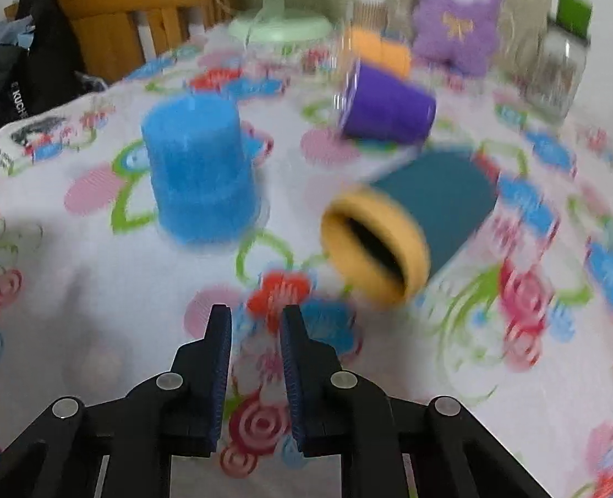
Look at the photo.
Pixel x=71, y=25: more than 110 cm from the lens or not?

No

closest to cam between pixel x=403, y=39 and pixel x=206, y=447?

pixel x=206, y=447

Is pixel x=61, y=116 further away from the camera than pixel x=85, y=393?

Yes

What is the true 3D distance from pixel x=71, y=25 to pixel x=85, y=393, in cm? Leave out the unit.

99.6

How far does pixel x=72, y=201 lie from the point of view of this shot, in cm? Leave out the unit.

22.2

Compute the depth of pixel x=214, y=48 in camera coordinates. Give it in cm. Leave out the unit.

41.3

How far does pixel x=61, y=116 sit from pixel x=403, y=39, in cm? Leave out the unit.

63.2

